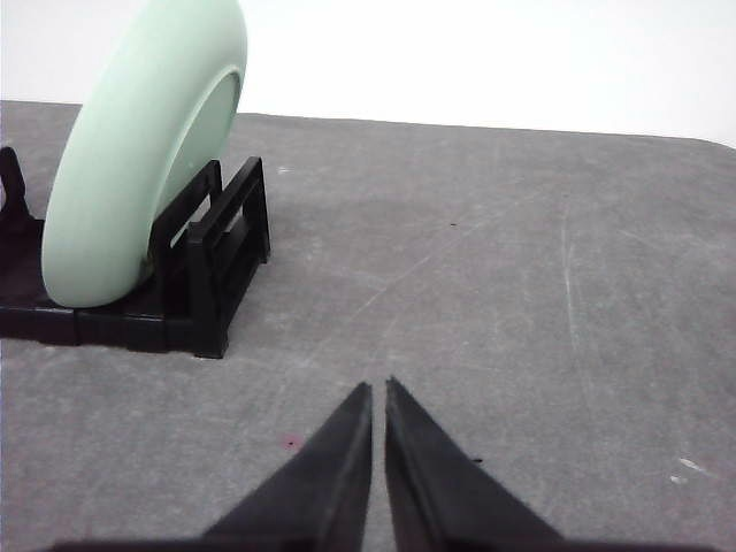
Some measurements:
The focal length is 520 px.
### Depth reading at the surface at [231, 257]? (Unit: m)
Its depth is about 0.310 metres.

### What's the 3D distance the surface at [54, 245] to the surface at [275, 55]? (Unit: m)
Around 0.501 metres, point to point.

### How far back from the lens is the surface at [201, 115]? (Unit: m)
Roughly 0.270 metres from the viewpoint.

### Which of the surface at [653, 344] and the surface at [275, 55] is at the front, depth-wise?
It's the surface at [653, 344].

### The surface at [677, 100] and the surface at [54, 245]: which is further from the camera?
The surface at [677, 100] lies farther out.

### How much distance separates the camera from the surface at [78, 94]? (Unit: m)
Close to 0.682 metres.

